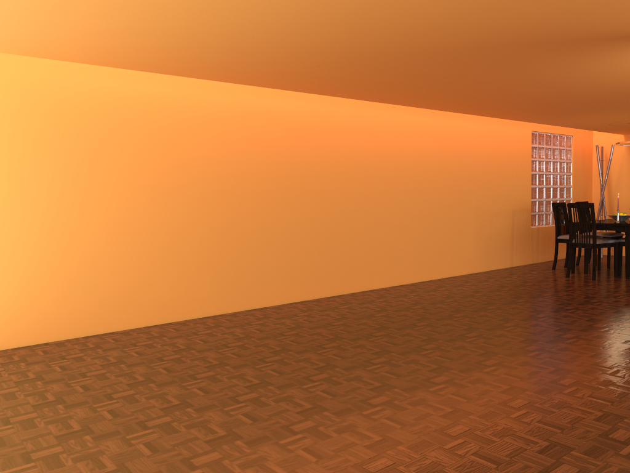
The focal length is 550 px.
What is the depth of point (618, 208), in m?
5.983
